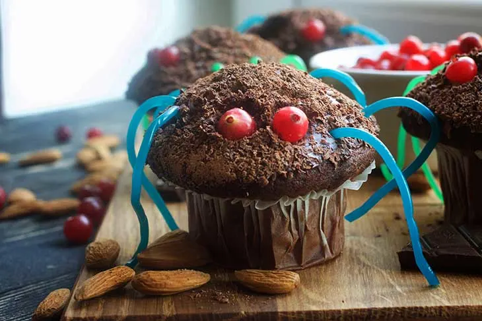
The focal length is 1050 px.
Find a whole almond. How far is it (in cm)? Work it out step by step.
Pixel: (168, 281)
Edges: (132, 284), (210, 278)
Span in the image = sqrt((210 - 132)**2 + (284 - 278)**2) = 78 px
Actual span ~ 2.5 cm
Depth = focal length * actual span / span in the image = 1050 * 2.5 / 78 = 33.7 cm
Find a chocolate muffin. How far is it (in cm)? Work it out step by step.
Pixel: (264, 165)
Edges: (199, 80), (335, 254)
Span in the image = sqrt((335 - 199)**2 + (254 - 80)**2) = 221 px
Actual span ~ 7.5 cm
Depth = focal length * actual span / span in the image = 1050 * 7.5 / 221 = 35.6 cm
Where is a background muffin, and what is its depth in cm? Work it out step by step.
Pixel: (195, 60)
Edges: (129, 83), (263, 39)
Span in the image = sqrt((263 - 129)**2 + (83 - 39)**2) = 141 px
Actual span ~ 6.2 cm
Depth = focal length * actual span / span in the image = 1050 * 6.2 / 141 = 46.2 cm
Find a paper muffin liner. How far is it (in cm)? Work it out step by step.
Pixel: (273, 228)
Edges: (191, 233), (343, 223)
Span in the image = sqrt((343 - 191)**2 + (233 - 223)**2) = 152 px
Actual span ~ 5.2 cm
Depth = focal length * actual span / span in the image = 1050 * 5.2 / 152 = 35.9 cm
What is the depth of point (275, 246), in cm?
35.9
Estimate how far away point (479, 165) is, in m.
0.376
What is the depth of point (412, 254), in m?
0.358
